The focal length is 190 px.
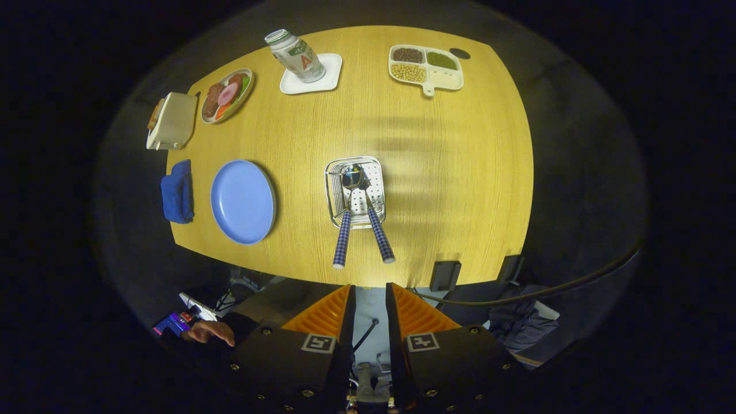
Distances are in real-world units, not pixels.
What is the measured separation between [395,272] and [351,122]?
35.6 cm

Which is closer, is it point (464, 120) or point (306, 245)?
point (464, 120)

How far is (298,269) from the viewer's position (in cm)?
39.6

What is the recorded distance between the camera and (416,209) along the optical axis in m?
0.342

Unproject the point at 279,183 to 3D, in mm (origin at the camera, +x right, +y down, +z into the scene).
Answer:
(-194, -74, 356)

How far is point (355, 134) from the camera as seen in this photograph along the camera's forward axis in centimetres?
31.8

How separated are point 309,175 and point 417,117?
24.2 cm

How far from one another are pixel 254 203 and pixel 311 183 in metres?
0.153

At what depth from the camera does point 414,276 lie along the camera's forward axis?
37.7 cm

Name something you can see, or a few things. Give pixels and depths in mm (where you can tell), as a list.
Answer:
- wooden table (448, 149): 306 mm
- blue plate (243, 200): 363 mm
- white square coaster (329, 75)
- wire cutlery holder (355, 192)

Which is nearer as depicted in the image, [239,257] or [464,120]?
[464,120]

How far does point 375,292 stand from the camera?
116.2 cm

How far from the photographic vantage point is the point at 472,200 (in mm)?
325

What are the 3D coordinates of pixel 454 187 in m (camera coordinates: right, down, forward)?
(0.152, -0.057, 0.323)

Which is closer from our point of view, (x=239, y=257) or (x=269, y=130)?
(x=269, y=130)

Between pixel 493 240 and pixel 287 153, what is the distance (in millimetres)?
478

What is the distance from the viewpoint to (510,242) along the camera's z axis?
1.112 feet

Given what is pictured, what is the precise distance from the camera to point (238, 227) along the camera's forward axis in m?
0.372
